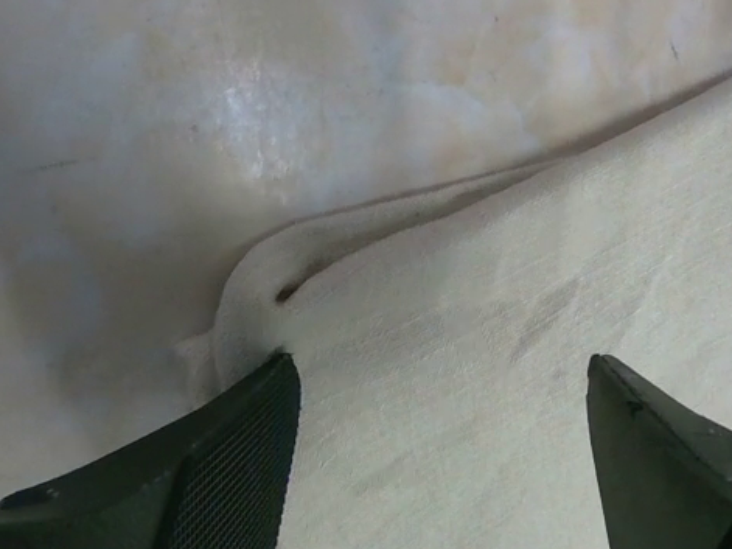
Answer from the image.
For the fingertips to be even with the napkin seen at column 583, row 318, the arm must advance 5.1 centimeters.
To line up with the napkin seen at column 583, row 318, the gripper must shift right.
